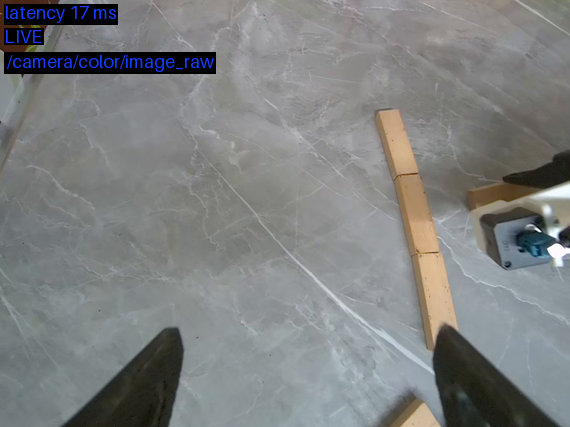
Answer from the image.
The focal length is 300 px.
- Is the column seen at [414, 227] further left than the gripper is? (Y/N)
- N
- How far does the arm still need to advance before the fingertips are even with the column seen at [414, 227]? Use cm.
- 17.5 centimeters
